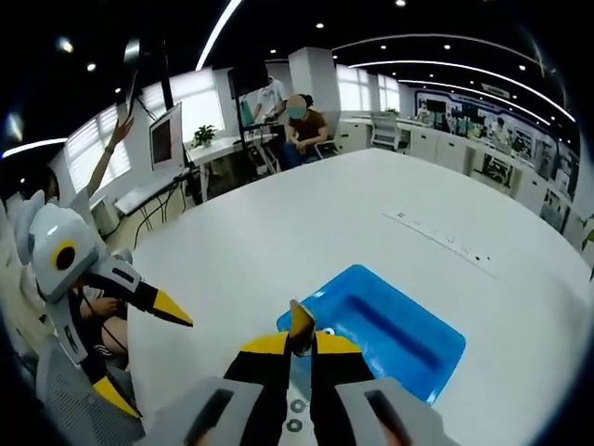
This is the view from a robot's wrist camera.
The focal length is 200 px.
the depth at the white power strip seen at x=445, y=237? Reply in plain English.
It's roughly 12.5 in from the lens.
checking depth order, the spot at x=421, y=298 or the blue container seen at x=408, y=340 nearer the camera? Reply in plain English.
the blue container seen at x=408, y=340
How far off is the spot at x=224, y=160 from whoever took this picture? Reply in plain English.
Somewhere near 98.2 in.
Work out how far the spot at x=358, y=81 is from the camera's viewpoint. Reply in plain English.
Close to 141.2 in.
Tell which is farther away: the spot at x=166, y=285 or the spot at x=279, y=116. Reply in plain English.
the spot at x=279, y=116
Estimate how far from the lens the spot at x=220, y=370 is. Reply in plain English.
I'd say 7.2 in.
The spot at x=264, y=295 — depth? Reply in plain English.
Roughly 10.8 in.
